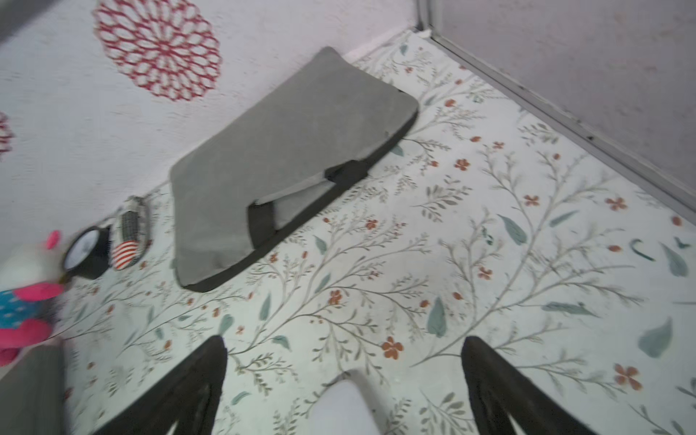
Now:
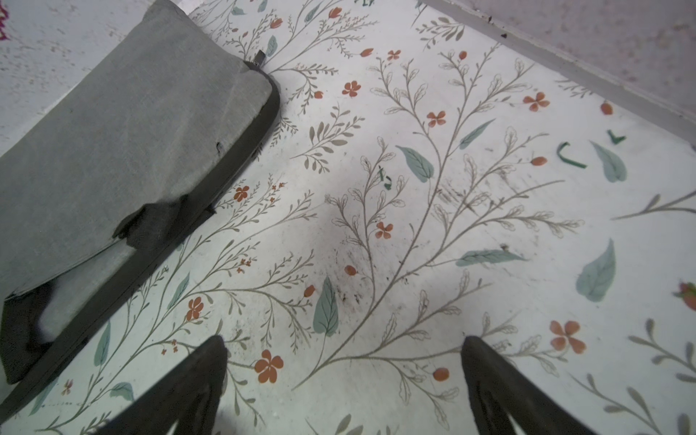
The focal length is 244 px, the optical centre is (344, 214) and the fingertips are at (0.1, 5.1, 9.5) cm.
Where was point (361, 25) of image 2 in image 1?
[471, 117]
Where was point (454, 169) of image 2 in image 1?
[544, 241]
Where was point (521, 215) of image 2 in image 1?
[597, 284]
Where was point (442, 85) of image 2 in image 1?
[538, 176]
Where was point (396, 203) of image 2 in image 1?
[496, 255]
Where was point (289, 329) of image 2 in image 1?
[408, 326]
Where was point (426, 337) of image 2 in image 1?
[514, 353]
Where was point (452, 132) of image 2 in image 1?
[544, 213]
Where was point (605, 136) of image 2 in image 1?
[672, 241]
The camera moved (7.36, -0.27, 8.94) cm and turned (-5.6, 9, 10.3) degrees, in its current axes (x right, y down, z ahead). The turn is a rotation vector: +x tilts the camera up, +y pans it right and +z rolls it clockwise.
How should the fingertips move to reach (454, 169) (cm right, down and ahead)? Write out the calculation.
In image 1: (544, 241)
Lens distortion: small
Without the rotation = (544, 241) rotated by (5.6, -9, -10.3) degrees = (486, 186)
Disparity in x = 486 - 454 = 32 px
Pixels from centre = 486 - 344 = 142 px
Depth = (focal length * move right - pixels from centre * move ahead) / disparity = (244 * 7.36 - 142 * 8.94) / 32 = (1795.84 - 1269.48) / 32 = 526.36 / 32 = 16.4 cm
Right of the camera: about 7.4 cm
Down from the camera: about -2.8 cm
From the fingertips = (right, down, depth) - fingertips = (7.4, -2.8, 16.4) - (0.1, 5.1, 9.5) = (7.3, -7.9, 6.9) cm
Would closing now pinch that exact spot? no
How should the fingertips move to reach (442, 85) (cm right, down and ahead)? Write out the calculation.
In image 1: (538, 176)
Lens distortion: small, but non-square pixels can throw off triangulation
Depth: about 18.7 cm
Right of the camera: about 7.5 cm
Down from the camera: about -9.3 cm
From the fingertips = (right, down, depth) - fingertips = (7.5, -9.3, 18.7) - (0.1, 5.1, 9.5) = (7.4, -14.4, 9.2) cm
Would closing now pinch that exact spot? no
